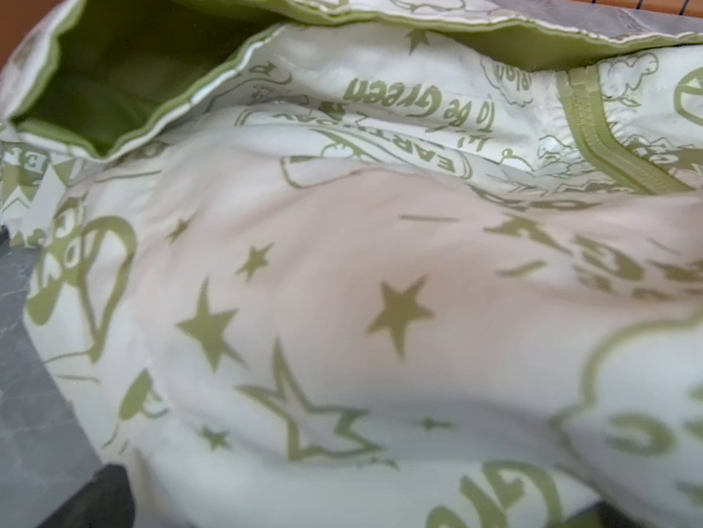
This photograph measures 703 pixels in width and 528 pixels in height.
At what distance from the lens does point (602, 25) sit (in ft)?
1.134

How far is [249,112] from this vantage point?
13.7 cm

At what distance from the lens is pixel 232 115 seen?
134mm

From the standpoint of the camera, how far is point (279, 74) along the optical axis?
0.145 metres

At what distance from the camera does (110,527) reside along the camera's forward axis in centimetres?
8.9

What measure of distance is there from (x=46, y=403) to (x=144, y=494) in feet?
0.412

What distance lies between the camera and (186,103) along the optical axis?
12.2cm

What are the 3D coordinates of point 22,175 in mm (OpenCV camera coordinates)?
(-153, -40, 234)

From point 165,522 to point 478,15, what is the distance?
19.1cm

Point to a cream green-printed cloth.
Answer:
[373,275]

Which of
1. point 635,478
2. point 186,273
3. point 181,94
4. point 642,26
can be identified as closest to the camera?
point 635,478

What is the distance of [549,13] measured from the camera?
0.360 metres

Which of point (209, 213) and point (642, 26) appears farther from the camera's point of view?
point (642, 26)

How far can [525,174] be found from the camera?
20.2cm

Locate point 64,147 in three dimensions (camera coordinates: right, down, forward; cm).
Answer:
(-6.5, -2.5, 11.3)

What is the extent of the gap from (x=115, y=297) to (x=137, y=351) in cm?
1.3

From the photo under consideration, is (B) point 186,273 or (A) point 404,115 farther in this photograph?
(A) point 404,115

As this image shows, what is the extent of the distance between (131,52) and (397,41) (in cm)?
8.3
